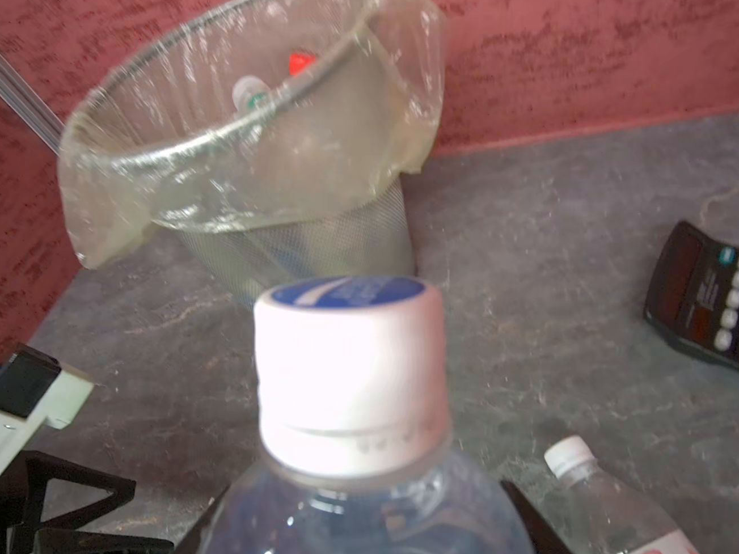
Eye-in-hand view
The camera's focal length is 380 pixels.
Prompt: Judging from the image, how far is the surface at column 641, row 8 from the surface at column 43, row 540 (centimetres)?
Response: Straight line: 69 cm.

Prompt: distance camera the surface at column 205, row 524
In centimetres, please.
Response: Maybe 8 cm.

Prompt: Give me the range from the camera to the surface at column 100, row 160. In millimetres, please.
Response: It's roughly 243 mm from the lens.

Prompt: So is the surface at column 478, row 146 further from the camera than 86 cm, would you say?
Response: no

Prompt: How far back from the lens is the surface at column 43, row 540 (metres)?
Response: I'd say 0.19 m.

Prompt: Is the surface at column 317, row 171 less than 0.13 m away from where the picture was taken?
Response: no

